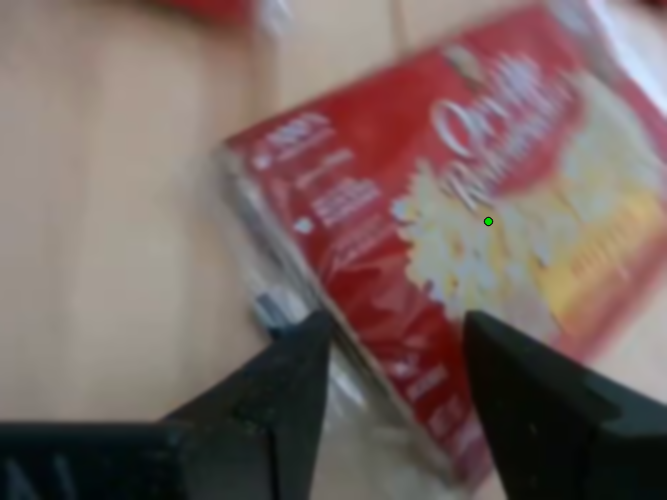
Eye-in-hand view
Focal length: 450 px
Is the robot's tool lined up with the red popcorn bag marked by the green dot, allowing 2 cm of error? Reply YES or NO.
NO.

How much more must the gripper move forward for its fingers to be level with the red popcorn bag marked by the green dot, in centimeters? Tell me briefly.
1.9 cm forward.

